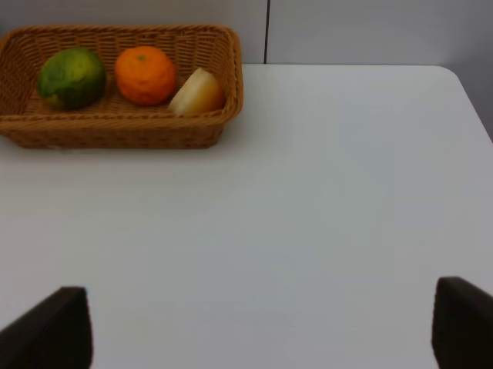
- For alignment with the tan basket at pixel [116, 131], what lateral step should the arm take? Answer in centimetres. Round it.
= 14 left
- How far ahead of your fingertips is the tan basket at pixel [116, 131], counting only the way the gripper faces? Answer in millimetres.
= 383
